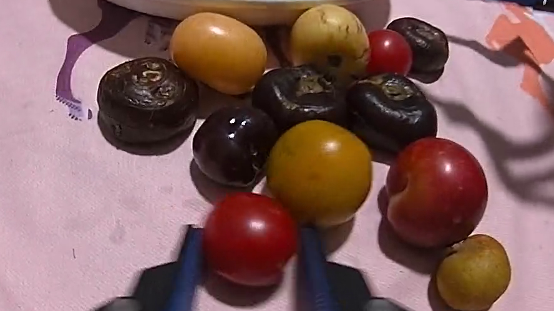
Q1. If the camera image is displayed rotated a half-turn, which side, left or right, would the small red fruit at column 437, row 186 be on relative to the red tomato at column 250, row 234?
A1. Left

Q2. An instruction says 'move ___ from the small red fruit at column 437, row 186 to reach the red tomato at column 250, row 234' in the camera's view. Which word would make it wrong, right or left?
A2. Right

